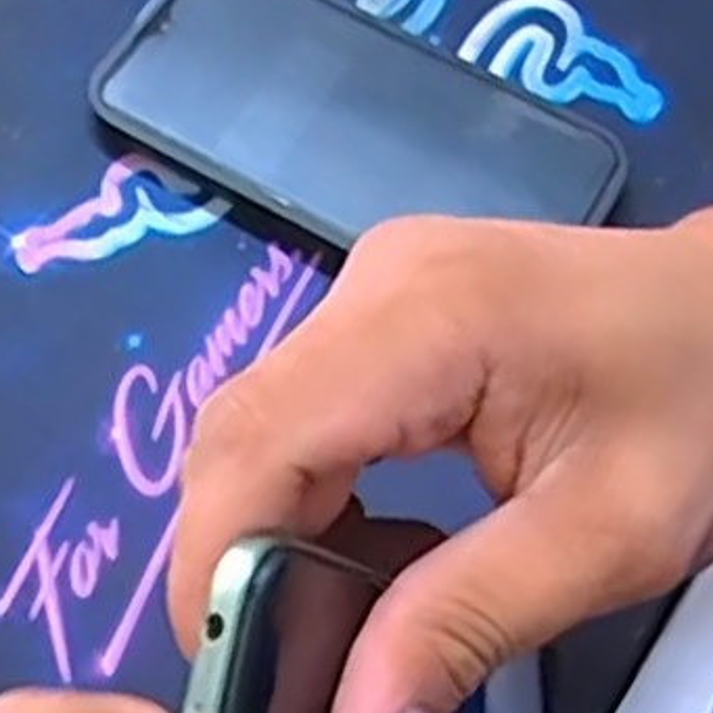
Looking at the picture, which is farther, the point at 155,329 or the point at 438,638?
the point at 155,329

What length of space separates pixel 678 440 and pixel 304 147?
0.20 m

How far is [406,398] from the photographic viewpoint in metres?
0.21

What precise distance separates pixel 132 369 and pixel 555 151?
0.14m

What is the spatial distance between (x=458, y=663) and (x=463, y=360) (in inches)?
1.91

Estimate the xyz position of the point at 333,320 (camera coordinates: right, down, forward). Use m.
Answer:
(-0.004, -0.006, 0.209)

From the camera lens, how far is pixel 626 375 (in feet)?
0.71

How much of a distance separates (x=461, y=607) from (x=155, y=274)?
20.0 cm

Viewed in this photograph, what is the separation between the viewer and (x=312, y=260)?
39.2 cm

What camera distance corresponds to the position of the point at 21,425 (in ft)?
1.20

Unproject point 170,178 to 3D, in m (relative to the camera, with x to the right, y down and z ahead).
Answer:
(-0.058, -0.055, 0.400)

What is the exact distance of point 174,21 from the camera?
1.350ft

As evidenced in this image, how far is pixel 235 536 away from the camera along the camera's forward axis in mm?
199

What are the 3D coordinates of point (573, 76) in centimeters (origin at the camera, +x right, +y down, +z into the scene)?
(7.2, -9.3, 42.7)

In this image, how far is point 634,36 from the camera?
17.15 inches

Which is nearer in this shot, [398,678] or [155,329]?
[398,678]

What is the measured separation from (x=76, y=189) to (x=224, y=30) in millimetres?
70

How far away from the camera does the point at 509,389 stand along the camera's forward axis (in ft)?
0.71

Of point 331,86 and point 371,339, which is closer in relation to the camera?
point 371,339

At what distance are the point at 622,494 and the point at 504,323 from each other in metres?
0.04

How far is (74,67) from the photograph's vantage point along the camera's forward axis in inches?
16.42
